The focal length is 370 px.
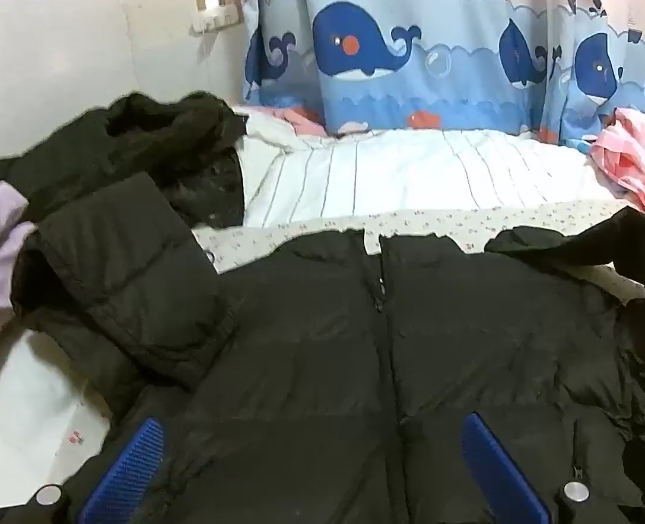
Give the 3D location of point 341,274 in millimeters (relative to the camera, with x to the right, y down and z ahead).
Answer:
(22, 14, 418)

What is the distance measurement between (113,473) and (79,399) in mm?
266

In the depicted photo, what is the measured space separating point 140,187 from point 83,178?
0.869 ft

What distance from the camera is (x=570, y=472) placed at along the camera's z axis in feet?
0.576

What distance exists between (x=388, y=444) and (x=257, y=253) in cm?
39.4

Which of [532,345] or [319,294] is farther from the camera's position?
[319,294]

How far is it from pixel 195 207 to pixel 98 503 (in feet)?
1.938

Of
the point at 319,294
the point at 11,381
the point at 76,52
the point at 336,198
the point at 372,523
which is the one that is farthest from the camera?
the point at 76,52

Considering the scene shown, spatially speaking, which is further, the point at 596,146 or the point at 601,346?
the point at 596,146

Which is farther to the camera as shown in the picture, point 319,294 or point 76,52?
point 76,52

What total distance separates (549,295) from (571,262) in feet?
0.282

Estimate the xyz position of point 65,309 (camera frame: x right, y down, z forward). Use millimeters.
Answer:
(-208, 31, 242)

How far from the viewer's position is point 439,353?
29.8 centimetres

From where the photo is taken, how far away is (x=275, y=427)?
239 mm

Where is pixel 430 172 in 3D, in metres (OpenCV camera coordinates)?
(0.223, -0.190, 0.724)

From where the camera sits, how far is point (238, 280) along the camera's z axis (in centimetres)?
41.4

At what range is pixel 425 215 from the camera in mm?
617

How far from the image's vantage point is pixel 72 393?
10.29 inches

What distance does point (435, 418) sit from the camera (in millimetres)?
233

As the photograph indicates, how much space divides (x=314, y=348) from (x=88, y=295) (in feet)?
0.654

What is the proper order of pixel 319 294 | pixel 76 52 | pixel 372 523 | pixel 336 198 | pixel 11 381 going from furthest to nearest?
pixel 76 52, pixel 336 198, pixel 319 294, pixel 11 381, pixel 372 523

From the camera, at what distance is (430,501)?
17.6cm

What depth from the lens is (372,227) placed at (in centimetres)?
61.0
